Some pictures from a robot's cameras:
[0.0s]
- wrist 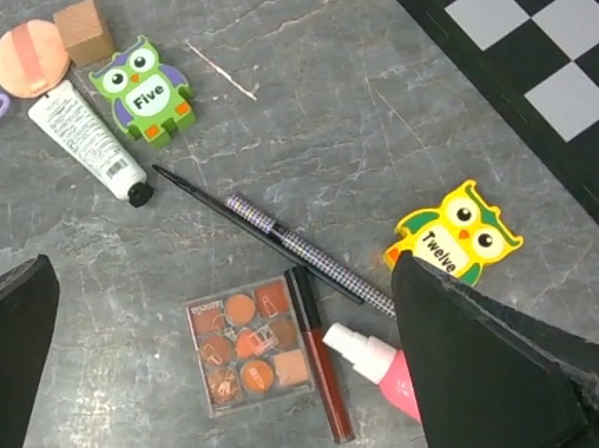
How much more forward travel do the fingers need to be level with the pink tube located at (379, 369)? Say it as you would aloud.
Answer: Six centimetres
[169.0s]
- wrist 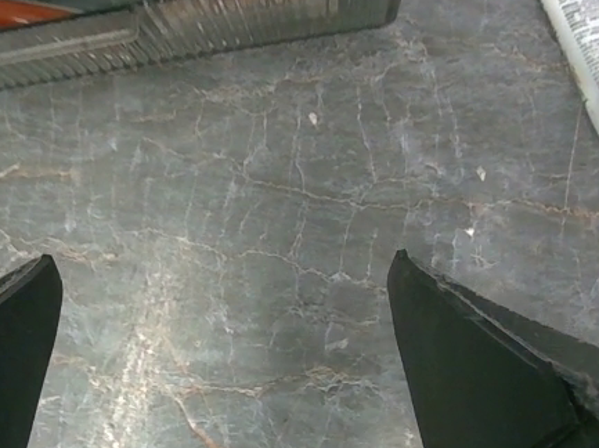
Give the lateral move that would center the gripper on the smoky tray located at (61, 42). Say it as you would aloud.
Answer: Five centimetres to the left
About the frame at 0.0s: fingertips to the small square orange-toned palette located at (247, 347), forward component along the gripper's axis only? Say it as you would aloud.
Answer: Eight centimetres
